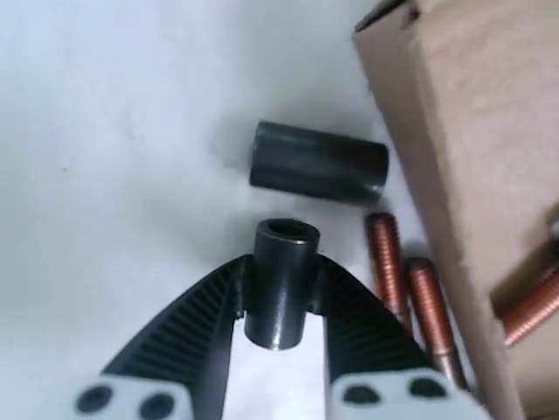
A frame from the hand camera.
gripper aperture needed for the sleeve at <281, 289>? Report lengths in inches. 0.8
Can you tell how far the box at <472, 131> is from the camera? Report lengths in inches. 5.1
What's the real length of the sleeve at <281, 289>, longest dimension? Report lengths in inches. 1.6
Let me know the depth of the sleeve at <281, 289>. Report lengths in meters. 0.118
